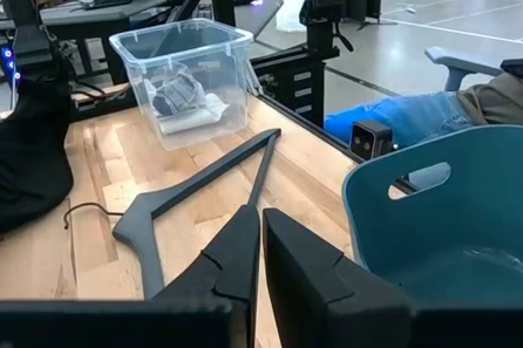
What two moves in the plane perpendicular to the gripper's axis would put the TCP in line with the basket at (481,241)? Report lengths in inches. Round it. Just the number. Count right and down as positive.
[9, 6]

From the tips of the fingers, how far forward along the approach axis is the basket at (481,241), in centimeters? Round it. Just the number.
21

